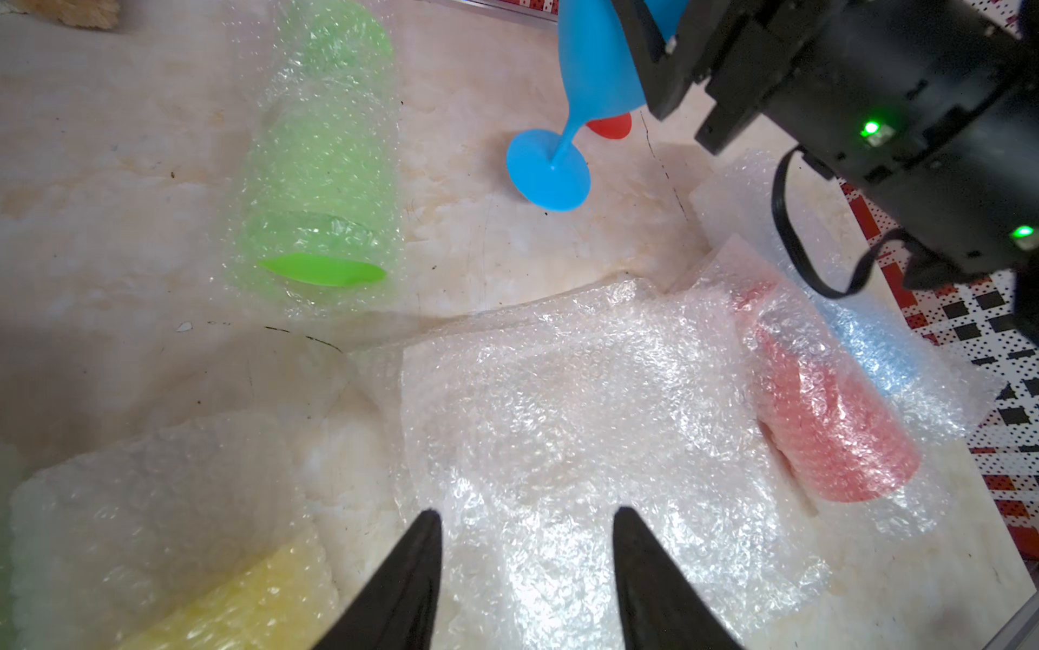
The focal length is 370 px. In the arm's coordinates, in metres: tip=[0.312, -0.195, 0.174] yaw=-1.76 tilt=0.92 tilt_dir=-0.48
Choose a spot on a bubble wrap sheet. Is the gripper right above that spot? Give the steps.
Bubble wrap sheet: at (853, 454)
Going straight down, the gripper lands at: (438, 504)
Error right in the image ≈ 0.300 m
Error up in the image ≈ 0.029 m
Image right, in the arm's axes = (cos(yaw), sin(yaw)) = (cos(-1.76), sin(-1.76)) = (-0.188, -0.982)
Image up, in the arm's axes = (-sin(yaw), cos(yaw)) = (0.982, -0.188)
Move = error right × image right + error up × image up = 0.300 × (-0.188, -0.982) + 0.029 × (0.982, -0.188) = (-0.028, -0.300) m
New position = tip + move = (0.312, -0.195) + (-0.028, -0.300) = (0.284, -0.495) m
Length of the move = √((-0.028)² + (-0.300)²) = 0.301 m
Lined up (within 0.02 m)? 0.301 ≥ 0.02, so no
